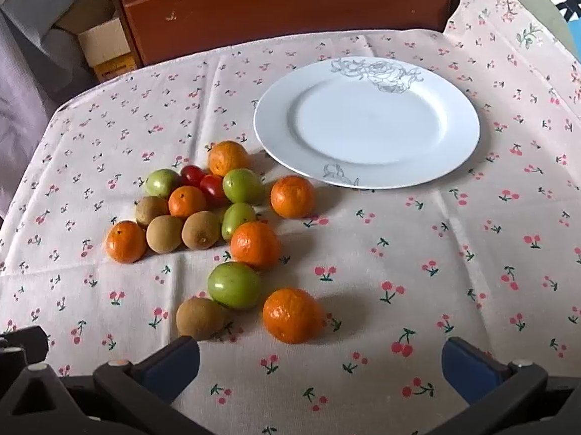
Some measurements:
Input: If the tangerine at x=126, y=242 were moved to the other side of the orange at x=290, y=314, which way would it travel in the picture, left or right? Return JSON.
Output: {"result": "right"}
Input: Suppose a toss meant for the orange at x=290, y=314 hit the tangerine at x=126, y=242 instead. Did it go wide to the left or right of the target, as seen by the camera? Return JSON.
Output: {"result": "left"}
